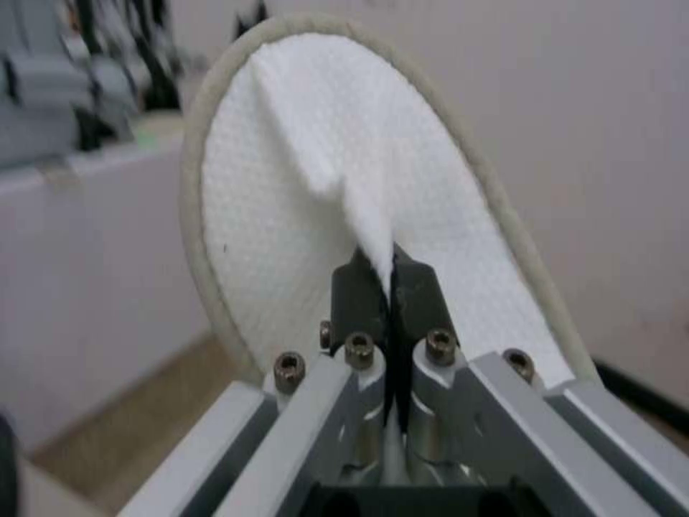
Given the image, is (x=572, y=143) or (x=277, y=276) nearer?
(x=277, y=276)

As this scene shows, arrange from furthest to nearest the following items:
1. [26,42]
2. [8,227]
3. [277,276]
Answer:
[26,42]
[8,227]
[277,276]

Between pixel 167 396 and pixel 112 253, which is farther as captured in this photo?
pixel 167 396

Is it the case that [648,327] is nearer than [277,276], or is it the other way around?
[277,276]

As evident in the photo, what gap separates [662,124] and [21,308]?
1.271 metres

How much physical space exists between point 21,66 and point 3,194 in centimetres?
36.2

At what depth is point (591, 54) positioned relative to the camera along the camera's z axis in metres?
0.786

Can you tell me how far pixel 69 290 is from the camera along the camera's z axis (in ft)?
2.128

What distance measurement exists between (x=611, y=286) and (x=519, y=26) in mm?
538

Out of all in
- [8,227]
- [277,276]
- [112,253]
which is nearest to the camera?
[277,276]

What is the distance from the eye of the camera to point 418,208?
0.143m

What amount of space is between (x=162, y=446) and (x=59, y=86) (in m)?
0.677

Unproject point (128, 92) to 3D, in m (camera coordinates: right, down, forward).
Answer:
(-0.593, -0.338, 0.947)

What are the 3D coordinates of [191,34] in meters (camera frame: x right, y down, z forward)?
(-0.776, -0.840, 1.742)

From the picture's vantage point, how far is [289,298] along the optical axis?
5.19 inches

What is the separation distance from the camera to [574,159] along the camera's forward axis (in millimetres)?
852

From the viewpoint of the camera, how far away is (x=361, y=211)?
0.395 feet

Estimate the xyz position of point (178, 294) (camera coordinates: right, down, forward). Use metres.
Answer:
(-0.399, 0.067, 0.828)

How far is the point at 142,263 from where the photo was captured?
742 millimetres

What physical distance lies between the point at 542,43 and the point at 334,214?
93.5cm

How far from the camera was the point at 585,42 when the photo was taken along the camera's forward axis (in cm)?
78.8

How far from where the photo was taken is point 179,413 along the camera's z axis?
2.673 feet

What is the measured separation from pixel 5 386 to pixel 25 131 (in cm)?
50.5
